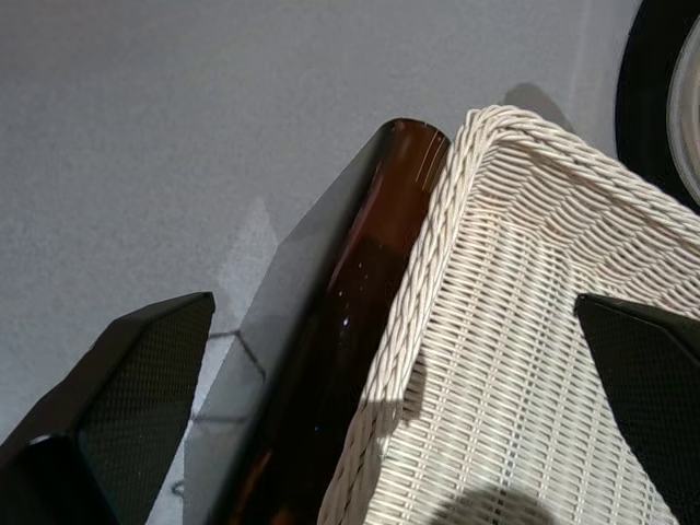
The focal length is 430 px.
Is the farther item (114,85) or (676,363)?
(114,85)

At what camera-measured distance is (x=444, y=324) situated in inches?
9.62

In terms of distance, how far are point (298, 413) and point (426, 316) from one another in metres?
0.085

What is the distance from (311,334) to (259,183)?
42.3 centimetres

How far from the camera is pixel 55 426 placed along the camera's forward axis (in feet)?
0.201

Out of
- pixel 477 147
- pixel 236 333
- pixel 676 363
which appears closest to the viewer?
pixel 676 363

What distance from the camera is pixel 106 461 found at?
0.223ft

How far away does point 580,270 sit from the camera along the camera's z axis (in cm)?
27.0

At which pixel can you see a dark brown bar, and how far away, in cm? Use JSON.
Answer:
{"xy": [350, 318], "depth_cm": 23.5}

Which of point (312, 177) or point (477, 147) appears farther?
point (312, 177)

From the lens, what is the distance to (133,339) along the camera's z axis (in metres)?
0.080

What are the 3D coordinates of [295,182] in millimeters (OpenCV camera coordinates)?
(-74, -121, 624)

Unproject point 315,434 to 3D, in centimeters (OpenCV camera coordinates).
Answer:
(-1.6, 8.5, 21.5)

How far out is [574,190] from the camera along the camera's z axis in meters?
0.240

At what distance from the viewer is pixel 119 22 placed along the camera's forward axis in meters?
0.650

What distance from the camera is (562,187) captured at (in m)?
0.240

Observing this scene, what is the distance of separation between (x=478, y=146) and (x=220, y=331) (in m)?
0.435

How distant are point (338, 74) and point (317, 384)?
23.21 inches
